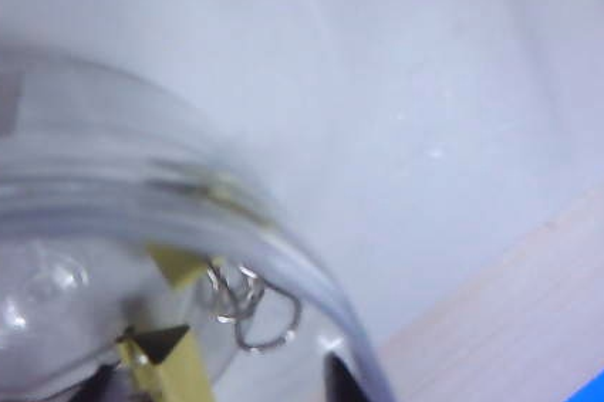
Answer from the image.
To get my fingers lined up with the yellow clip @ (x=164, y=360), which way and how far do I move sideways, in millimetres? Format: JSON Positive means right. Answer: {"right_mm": -15}
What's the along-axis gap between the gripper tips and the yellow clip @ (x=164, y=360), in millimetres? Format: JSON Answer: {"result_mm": 23}
